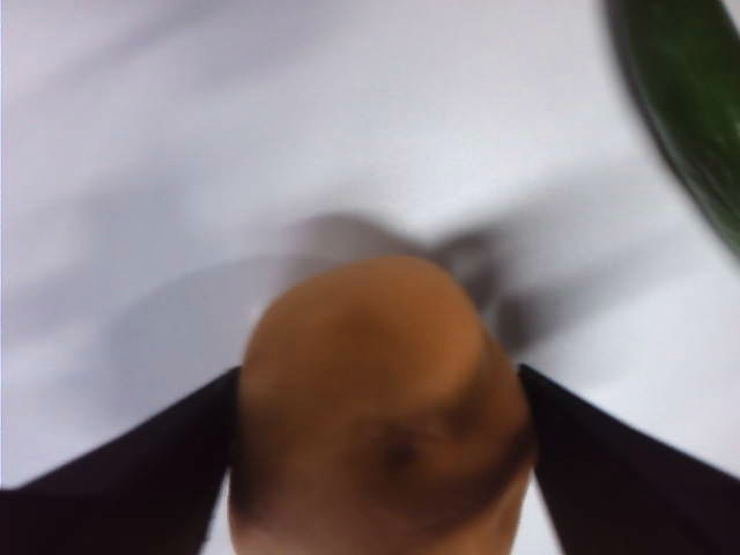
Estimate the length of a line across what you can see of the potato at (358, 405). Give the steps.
Physical size ≈ 5.9 cm
Edge pixels: (239, 405), (526, 405)
Apparent size = 526 - 239 = 287 px
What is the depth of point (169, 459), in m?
0.093
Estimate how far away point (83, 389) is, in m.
0.150
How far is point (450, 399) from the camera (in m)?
0.096
